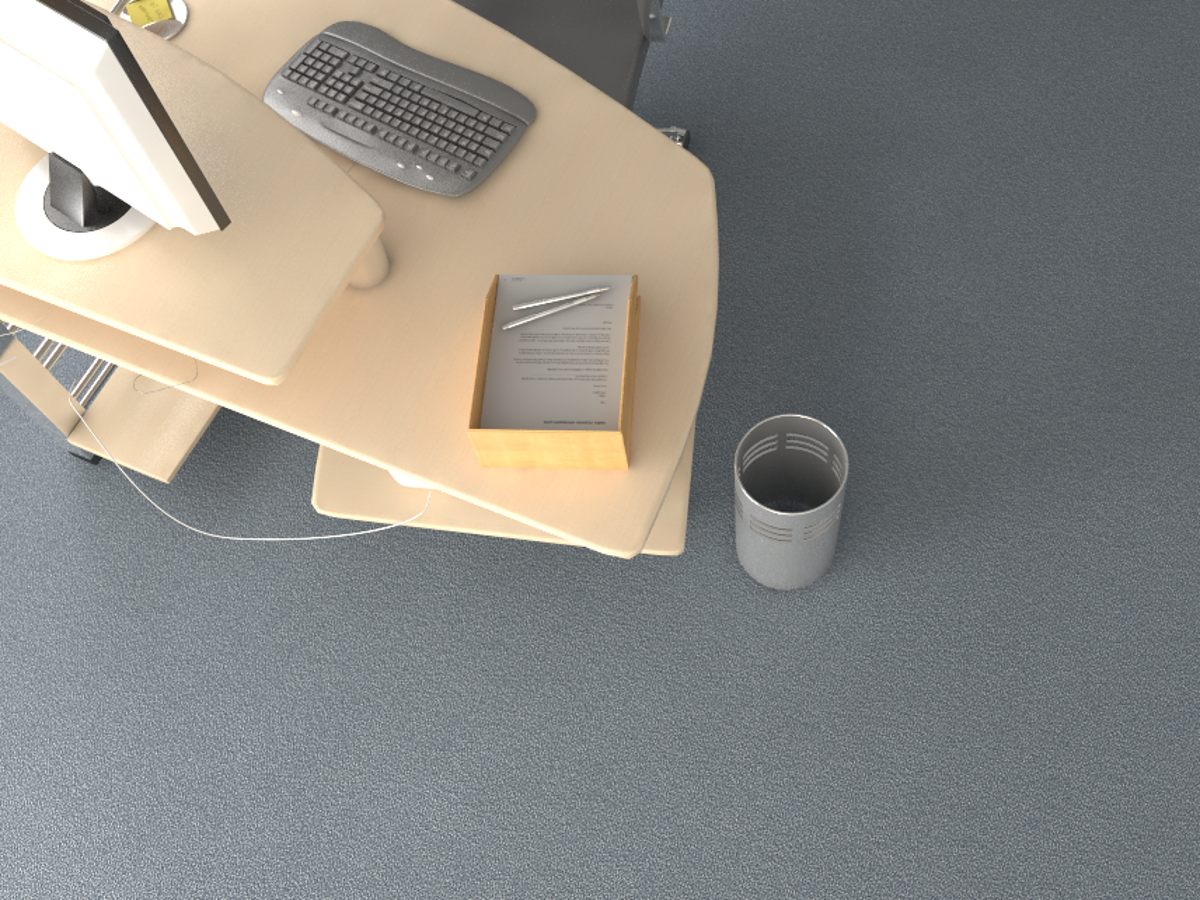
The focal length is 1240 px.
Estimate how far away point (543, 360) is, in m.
1.842
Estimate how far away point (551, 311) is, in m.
1.910
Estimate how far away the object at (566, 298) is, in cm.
192.4
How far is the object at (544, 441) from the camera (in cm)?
192.3
